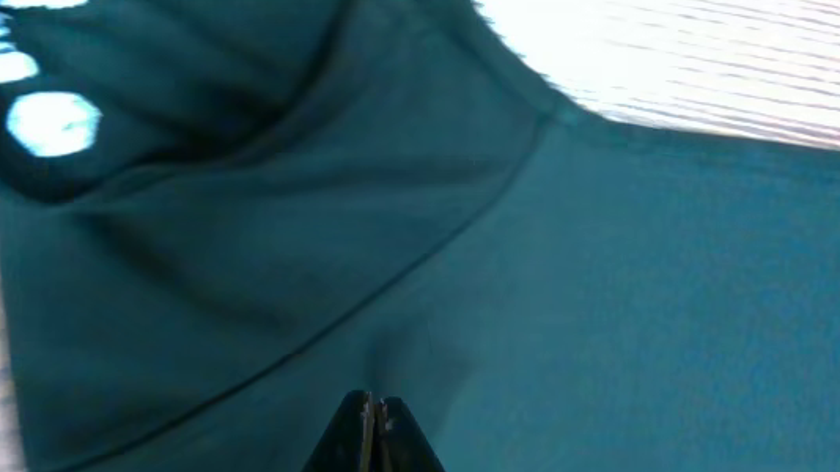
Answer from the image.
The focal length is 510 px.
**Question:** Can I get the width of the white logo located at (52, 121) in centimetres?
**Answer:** 2.4

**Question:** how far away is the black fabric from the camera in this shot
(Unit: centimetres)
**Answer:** 15.7

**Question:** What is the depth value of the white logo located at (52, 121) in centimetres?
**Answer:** 14.3

